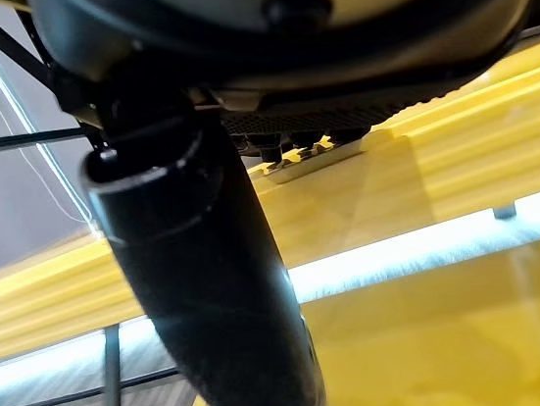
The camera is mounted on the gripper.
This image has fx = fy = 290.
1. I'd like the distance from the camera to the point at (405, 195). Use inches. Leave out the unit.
5.6
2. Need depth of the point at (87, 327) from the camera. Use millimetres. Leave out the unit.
208
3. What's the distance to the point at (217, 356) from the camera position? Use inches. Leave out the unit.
2.9
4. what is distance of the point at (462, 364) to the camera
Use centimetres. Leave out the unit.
37.8
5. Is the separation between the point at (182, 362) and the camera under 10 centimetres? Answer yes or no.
Yes.
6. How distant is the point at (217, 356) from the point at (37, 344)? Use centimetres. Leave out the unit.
22.7
